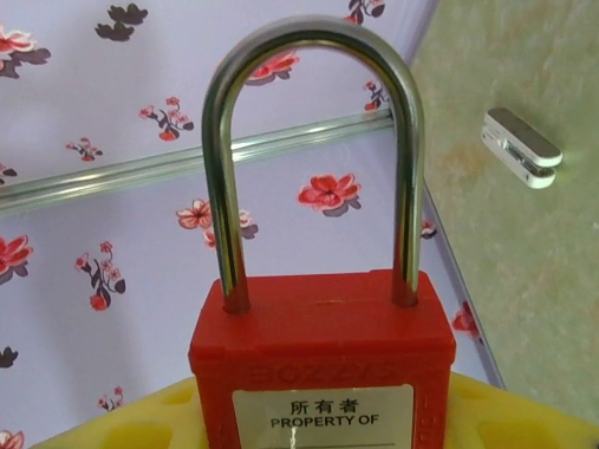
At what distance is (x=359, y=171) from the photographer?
2.862ft

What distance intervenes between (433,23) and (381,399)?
25.57 inches

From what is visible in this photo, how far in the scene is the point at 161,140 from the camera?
2.590 feet

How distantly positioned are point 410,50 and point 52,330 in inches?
28.61

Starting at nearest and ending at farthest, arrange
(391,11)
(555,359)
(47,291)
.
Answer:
(555,359)
(391,11)
(47,291)

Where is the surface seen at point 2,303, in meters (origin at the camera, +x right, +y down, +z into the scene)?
(-0.484, 0.128, 0.765)

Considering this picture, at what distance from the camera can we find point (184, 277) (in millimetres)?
795

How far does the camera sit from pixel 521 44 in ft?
1.494

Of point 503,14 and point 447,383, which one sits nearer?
point 447,383

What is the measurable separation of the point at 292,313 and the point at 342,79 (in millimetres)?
738

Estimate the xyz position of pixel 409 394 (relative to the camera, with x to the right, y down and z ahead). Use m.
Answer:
(0.016, 0.024, 0.065)

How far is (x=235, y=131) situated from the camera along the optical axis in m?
0.828

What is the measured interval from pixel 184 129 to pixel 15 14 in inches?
12.12

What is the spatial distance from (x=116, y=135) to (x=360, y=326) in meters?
0.757

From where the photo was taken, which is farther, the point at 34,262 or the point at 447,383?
the point at 34,262

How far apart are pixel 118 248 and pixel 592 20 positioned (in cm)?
73.6

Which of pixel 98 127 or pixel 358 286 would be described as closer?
pixel 358 286

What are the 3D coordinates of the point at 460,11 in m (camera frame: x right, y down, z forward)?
(0.196, -0.260, 0.546)

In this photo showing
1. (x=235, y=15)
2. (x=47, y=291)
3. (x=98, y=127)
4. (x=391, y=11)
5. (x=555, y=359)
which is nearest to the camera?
(x=555, y=359)

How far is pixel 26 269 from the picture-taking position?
78.3 centimetres

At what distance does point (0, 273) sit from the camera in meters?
0.779

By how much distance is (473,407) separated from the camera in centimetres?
7.4

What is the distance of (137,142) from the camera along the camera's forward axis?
0.775 meters
